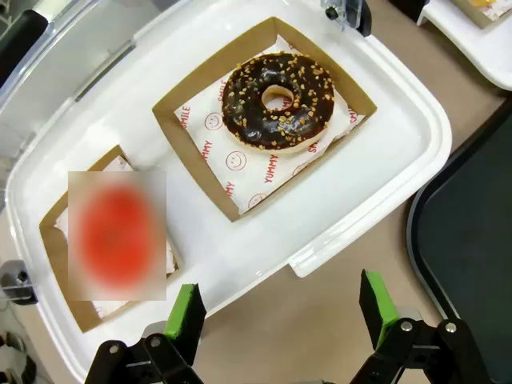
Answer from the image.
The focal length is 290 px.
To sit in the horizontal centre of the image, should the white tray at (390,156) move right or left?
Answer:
Left
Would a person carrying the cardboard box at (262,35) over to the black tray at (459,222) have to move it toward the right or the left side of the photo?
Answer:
Right
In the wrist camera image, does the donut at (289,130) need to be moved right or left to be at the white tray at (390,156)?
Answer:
Right
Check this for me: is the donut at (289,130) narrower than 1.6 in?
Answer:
Nope
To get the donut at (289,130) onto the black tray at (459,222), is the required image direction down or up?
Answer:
Down
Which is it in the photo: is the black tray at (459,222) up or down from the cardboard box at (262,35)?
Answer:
Down
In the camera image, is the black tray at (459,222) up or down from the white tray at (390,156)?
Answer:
Down
